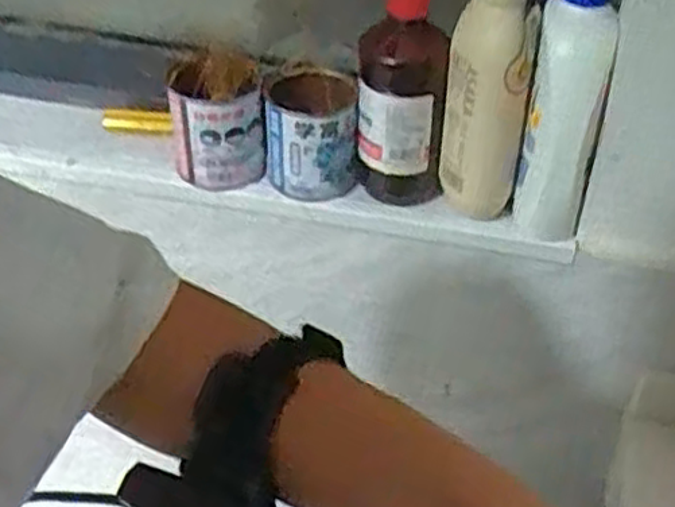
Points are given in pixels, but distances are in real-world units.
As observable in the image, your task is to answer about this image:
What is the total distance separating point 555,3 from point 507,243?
0.19 metres

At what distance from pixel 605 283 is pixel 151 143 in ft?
1.31

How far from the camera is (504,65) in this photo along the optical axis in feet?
1.90

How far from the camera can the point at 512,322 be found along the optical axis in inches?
28.13

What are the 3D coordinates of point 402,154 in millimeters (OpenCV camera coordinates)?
(50, -76, 659)

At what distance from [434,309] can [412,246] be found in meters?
0.07

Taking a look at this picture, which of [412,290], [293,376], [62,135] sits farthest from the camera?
[62,135]

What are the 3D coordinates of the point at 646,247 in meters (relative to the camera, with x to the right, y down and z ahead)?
(0.241, -0.005, 0.649)

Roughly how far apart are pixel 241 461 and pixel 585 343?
1.396 feet

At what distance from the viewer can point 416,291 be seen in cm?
72.7

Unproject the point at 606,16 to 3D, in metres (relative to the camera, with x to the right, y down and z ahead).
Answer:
(0.178, -0.156, 0.551)

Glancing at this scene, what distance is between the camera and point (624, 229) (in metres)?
0.65

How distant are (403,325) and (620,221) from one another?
210mm

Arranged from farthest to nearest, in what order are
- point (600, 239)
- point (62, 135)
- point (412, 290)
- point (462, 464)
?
point (62, 135) → point (412, 290) → point (600, 239) → point (462, 464)

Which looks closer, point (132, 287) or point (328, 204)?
point (132, 287)

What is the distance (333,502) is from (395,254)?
0.37m

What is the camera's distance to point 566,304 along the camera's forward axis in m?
0.69

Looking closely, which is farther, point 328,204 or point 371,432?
point 328,204

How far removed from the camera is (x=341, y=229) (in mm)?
707

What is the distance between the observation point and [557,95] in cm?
62.2

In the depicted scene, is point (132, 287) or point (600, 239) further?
point (600, 239)

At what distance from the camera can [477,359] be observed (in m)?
0.74

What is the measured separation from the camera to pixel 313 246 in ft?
2.39
